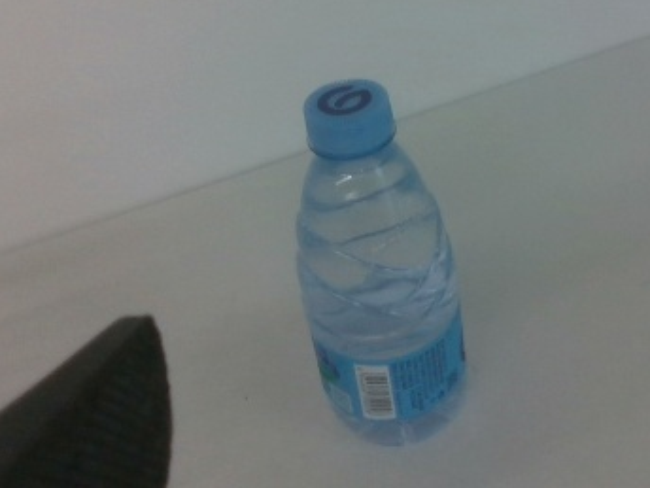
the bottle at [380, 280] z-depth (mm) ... 319
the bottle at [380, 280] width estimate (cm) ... 6.1
